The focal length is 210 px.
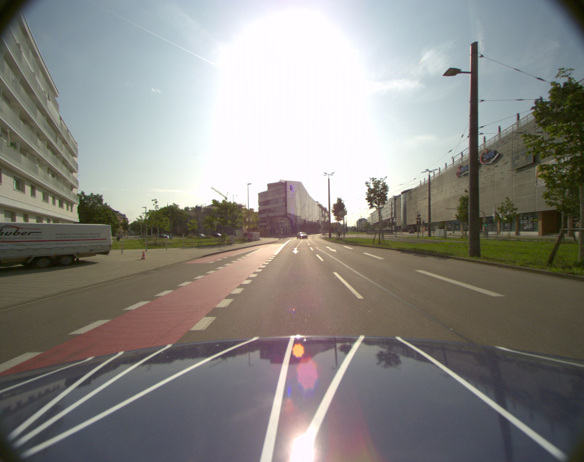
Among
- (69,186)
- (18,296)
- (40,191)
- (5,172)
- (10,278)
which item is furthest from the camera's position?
(69,186)

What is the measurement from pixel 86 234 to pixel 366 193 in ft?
63.2

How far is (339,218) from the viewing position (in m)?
29.1

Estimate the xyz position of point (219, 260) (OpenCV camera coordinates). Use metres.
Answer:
(-4.77, 1.74, 13.24)

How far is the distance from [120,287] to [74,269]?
5.45m

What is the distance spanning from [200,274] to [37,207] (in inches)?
1019

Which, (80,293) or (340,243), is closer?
(80,293)

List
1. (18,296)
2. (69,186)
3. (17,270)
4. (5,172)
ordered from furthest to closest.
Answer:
1. (69,186)
2. (5,172)
3. (17,270)
4. (18,296)

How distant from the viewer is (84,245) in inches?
411

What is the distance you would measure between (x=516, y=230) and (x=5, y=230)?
6853 centimetres

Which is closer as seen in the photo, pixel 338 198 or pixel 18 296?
pixel 18 296

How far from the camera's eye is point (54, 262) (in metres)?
9.73

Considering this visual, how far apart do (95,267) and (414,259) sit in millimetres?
16198

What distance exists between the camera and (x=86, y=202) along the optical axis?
48.6m

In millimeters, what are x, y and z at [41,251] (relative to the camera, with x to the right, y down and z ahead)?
(-11234, 804, 9142)

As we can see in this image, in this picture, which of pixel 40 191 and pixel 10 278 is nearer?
pixel 10 278

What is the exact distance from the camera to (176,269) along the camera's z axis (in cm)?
1029

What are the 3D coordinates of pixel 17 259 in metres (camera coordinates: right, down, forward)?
(-11.49, 1.07, 8.56)

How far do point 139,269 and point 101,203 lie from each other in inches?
2290

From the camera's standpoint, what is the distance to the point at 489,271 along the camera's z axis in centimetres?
728

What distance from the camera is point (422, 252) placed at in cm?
1232

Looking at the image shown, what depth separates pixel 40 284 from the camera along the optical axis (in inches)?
283

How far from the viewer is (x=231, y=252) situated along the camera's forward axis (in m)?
18.2
